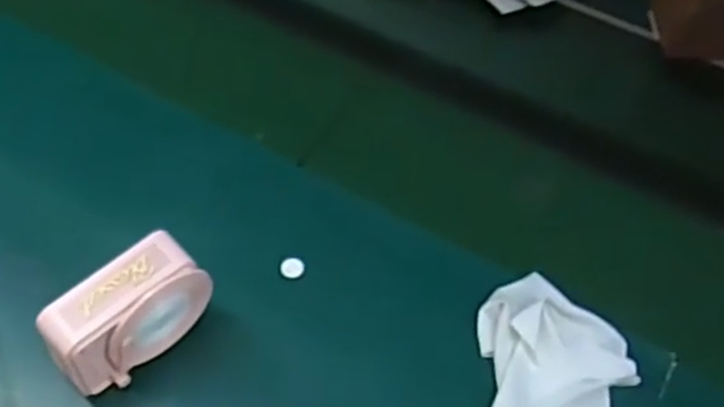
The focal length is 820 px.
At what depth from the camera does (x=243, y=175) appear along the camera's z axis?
0.821 metres

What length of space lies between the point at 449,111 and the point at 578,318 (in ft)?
0.970

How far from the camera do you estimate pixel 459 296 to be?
0.749 meters

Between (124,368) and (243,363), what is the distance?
0.330 feet

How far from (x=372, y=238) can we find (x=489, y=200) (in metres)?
0.126

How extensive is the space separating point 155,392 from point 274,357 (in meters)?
0.105

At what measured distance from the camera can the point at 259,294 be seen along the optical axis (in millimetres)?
742

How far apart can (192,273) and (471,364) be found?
253 millimetres

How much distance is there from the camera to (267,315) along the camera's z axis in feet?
2.394

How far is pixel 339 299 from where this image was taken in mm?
741

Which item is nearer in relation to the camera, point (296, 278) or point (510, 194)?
point (296, 278)

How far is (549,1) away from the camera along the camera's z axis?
3.207 ft

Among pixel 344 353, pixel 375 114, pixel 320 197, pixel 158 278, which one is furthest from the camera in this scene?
pixel 375 114

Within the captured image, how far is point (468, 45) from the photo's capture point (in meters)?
1.064

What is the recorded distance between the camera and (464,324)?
73.5cm

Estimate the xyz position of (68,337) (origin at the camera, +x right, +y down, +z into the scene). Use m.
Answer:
(-0.221, 0.101, 0.604)

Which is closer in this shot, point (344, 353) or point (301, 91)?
point (344, 353)

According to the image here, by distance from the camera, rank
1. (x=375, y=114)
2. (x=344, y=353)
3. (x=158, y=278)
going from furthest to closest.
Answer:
(x=375, y=114)
(x=344, y=353)
(x=158, y=278)

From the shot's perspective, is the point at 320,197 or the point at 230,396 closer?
the point at 230,396

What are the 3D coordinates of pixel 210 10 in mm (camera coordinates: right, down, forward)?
(-207, -265, 1116)

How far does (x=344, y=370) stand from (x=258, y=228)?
0.168 m

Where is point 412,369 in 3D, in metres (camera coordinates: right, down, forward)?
(0.043, 0.143, 0.706)

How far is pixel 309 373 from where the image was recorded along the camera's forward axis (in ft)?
2.294
